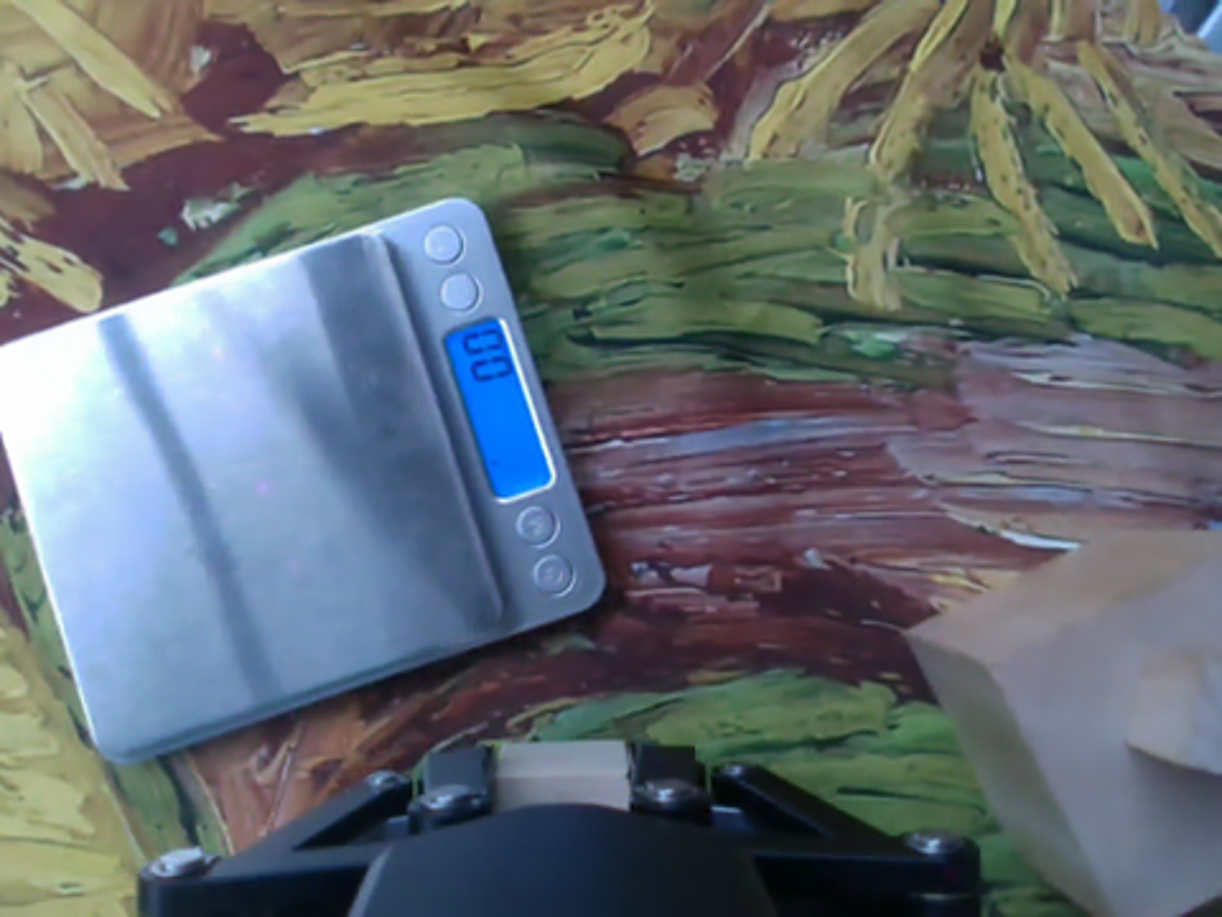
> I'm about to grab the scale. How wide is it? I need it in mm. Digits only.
125
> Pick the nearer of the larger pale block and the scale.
larger pale block
